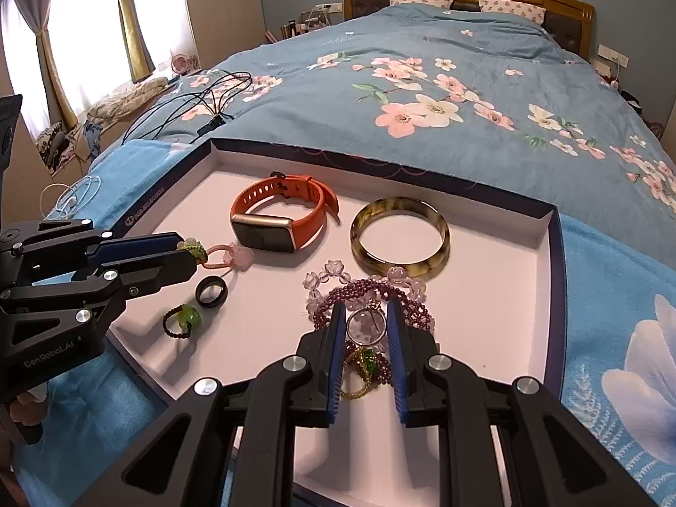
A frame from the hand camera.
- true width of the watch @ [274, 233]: 7 cm
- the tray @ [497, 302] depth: 15 cm
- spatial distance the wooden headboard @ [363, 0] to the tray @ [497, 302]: 231 cm
